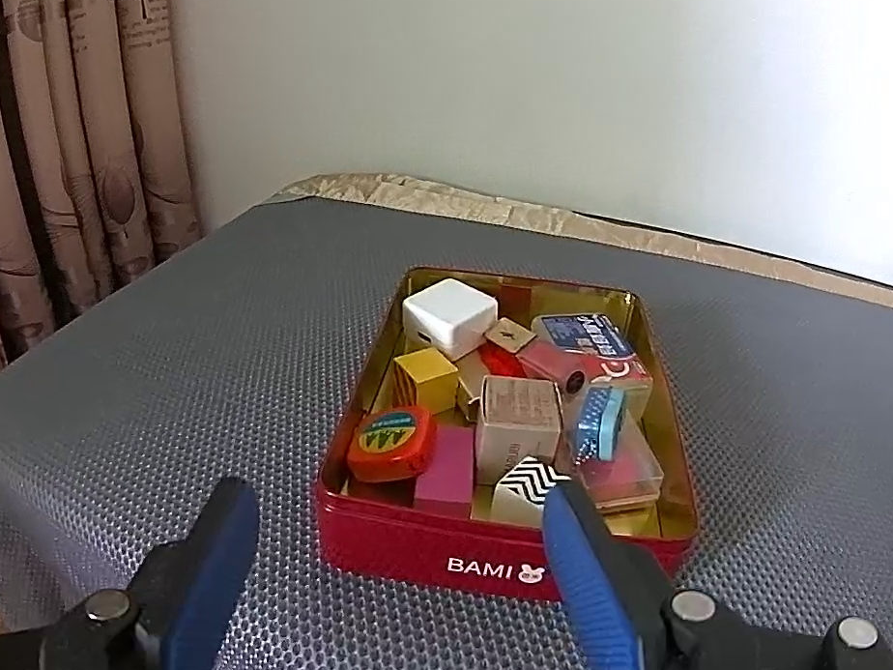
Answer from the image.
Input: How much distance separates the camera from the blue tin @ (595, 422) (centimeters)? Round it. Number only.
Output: 29
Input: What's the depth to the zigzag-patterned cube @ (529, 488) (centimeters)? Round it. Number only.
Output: 28
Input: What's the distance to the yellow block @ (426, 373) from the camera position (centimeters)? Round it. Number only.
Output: 36
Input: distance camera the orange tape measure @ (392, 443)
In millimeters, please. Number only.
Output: 315
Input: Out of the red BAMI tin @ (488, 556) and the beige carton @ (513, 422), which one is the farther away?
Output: beige carton
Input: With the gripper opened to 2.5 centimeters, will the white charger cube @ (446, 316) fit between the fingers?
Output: no
